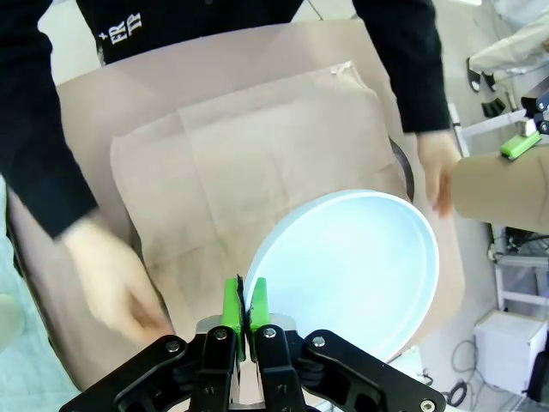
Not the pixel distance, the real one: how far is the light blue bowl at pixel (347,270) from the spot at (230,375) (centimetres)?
approx 10.2 cm
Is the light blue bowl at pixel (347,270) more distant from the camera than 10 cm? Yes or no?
Yes
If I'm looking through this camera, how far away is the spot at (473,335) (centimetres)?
The spot at (473,335) sits about 166.7 cm away.
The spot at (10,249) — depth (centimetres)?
30.9 cm, roughly.
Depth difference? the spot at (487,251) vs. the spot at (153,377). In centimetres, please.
Around 162.8 cm, I think.
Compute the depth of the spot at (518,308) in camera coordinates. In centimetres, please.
I'd say 174.9 cm.
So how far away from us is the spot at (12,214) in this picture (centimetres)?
Estimated at 33.2 cm.
